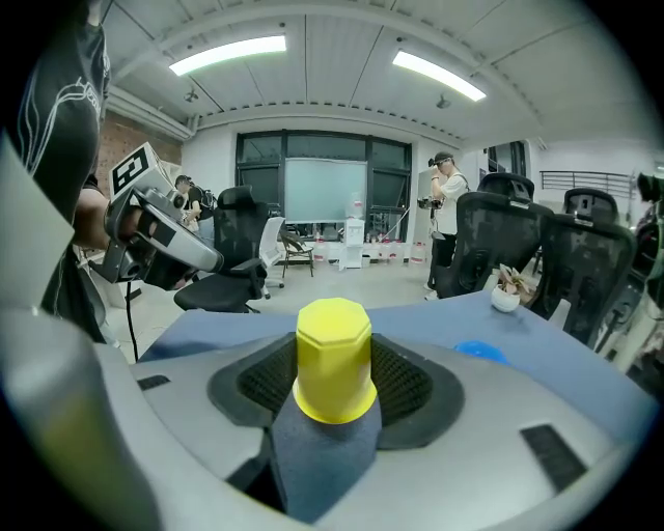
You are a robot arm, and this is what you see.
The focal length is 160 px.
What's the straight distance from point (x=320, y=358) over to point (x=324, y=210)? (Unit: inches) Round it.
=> 124 inches
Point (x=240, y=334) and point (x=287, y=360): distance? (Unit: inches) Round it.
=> 6 inches
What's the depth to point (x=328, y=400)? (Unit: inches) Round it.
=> 4 inches
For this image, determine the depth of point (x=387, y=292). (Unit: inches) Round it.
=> 75 inches
